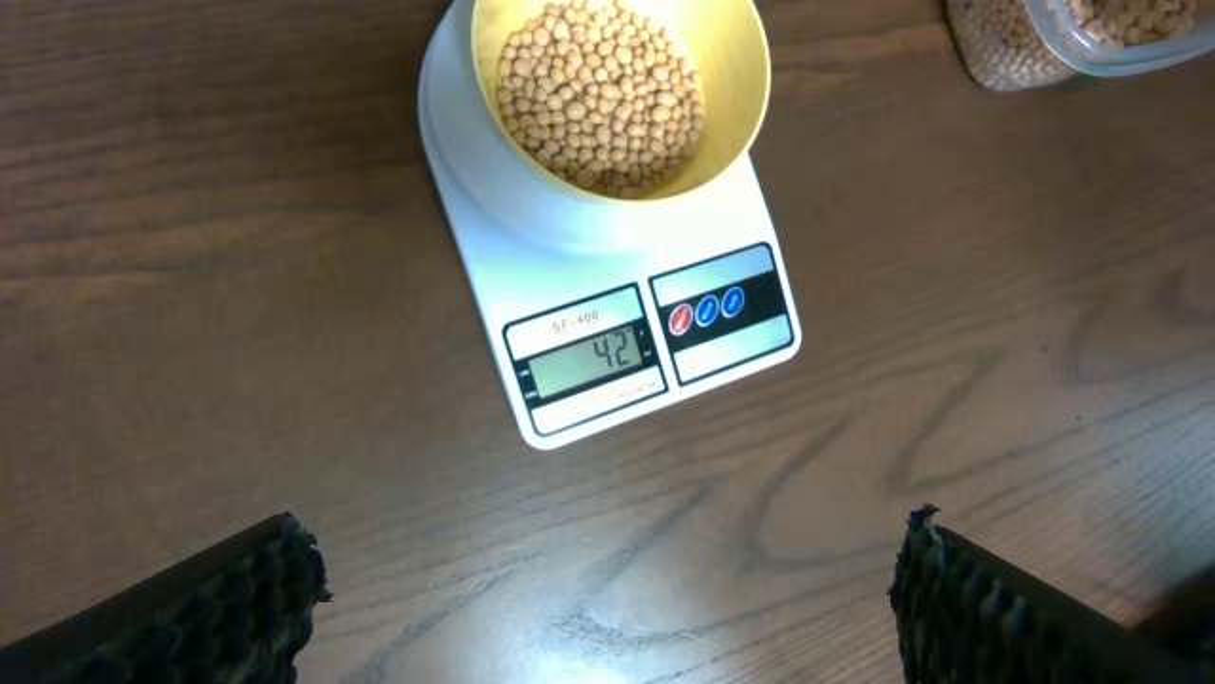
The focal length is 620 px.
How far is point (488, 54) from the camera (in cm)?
25.1
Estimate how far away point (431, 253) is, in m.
0.295
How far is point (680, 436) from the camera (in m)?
0.316
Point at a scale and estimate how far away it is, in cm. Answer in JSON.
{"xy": [635, 297], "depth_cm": 29.4}
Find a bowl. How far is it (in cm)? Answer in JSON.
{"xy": [731, 63], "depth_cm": 26.6}
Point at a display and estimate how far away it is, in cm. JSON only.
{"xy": [604, 354], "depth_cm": 29.1}
